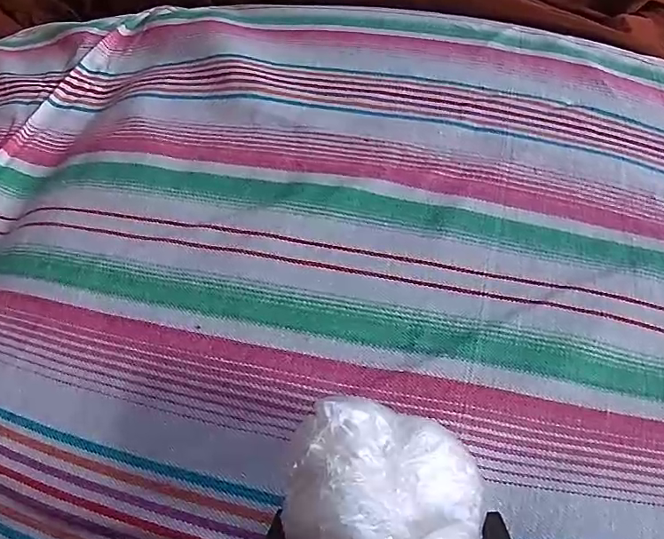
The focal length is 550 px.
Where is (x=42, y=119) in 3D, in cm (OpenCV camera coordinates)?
(-14.5, -8.1, 24.1)

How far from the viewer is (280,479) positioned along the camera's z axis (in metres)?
0.121

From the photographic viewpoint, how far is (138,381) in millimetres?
141

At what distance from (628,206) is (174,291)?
0.506 feet

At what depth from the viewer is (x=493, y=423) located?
127 millimetres

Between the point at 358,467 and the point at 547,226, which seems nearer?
the point at 358,467

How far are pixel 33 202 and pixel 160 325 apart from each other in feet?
0.336

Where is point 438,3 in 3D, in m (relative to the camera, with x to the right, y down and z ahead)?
(0.054, -0.151, 0.276)

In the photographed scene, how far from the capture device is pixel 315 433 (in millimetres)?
100

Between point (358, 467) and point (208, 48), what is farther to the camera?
point (208, 48)

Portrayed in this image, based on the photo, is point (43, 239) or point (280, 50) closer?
point (43, 239)

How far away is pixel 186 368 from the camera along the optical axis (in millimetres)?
142

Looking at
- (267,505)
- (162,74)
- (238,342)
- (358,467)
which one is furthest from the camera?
(162,74)

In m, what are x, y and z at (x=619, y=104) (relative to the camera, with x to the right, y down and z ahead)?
(0.123, -0.080, 0.212)

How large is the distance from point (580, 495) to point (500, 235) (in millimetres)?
84

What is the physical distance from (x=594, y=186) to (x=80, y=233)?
0.597 feet

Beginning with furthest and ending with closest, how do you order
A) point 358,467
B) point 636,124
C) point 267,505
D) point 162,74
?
point 162,74 → point 636,124 → point 267,505 → point 358,467

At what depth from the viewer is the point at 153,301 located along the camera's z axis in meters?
0.158

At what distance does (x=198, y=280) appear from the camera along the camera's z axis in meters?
0.161

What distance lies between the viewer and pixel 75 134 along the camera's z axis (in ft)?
0.771

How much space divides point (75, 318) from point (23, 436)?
40 mm

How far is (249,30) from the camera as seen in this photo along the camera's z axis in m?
0.261

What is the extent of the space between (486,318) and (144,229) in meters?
0.114
